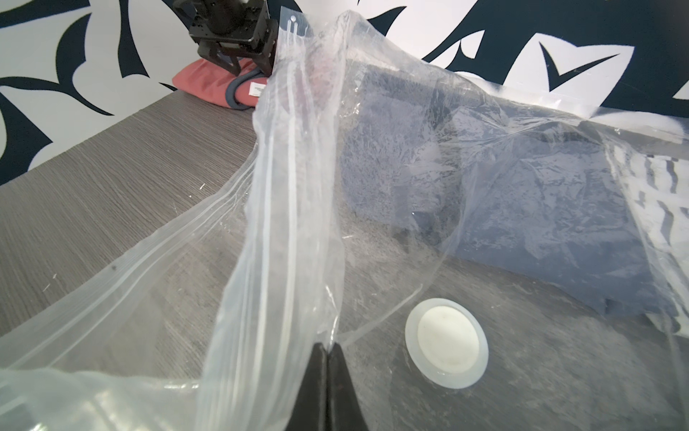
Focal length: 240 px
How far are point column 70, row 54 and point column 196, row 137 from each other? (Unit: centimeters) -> 23.6
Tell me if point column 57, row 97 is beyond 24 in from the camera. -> nope
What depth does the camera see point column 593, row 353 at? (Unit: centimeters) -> 16.8
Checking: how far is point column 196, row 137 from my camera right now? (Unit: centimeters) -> 36.3
